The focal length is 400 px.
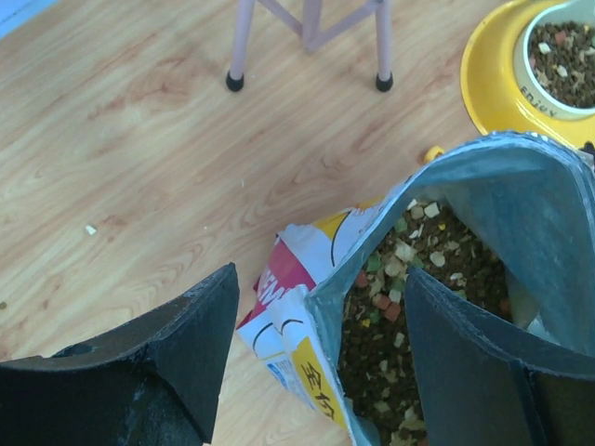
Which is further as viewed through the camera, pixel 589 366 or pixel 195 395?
pixel 195 395

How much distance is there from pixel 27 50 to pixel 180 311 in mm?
506

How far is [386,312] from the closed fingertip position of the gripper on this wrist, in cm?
22.5

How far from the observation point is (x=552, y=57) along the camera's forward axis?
0.43 m

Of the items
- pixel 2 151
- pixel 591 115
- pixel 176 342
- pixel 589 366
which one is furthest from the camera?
pixel 2 151

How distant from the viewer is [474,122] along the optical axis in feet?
1.53

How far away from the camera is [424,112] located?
46.9cm

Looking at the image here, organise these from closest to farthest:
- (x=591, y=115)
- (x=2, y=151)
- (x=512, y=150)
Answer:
(x=512, y=150) → (x=591, y=115) → (x=2, y=151)

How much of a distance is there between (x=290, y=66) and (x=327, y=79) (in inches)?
1.80

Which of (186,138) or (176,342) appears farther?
(186,138)

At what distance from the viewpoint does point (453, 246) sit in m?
0.34

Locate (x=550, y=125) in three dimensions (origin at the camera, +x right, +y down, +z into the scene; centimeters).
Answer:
(28.2, -10.8, 42.8)

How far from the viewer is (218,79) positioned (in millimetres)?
469

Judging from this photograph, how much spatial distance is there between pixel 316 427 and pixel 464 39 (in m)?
0.49

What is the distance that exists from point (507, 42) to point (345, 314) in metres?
0.35

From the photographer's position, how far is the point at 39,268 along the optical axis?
44.9cm

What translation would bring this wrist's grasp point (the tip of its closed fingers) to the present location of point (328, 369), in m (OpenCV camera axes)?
(0.005, 0.048, 0.034)

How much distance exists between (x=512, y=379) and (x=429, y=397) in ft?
0.18

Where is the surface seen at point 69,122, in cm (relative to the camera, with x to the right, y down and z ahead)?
(-25.3, -11.2, 46.2)

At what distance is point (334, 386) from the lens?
18.1 cm

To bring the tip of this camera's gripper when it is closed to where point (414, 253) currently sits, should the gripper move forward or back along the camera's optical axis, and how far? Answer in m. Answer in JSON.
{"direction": "forward", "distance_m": 0.198}

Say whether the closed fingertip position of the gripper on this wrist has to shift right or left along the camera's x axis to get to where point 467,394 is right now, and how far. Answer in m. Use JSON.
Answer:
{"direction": "right", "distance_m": 0.026}

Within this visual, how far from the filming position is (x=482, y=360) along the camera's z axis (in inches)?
2.90

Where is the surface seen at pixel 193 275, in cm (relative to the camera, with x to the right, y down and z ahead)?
(-11.3, 5.8, 45.0)

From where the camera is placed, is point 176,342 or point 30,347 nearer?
point 176,342

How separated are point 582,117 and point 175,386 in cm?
49.9

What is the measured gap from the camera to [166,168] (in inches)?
18.09
